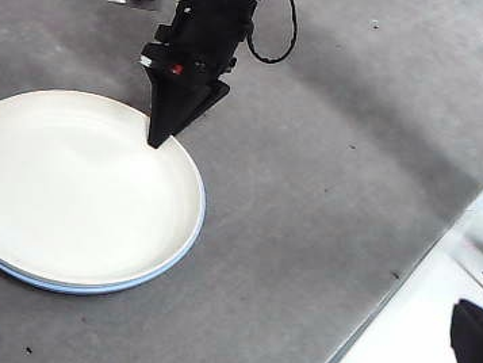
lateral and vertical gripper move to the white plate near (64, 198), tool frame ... 14cm to the left and 13cm down.
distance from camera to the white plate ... 52cm.
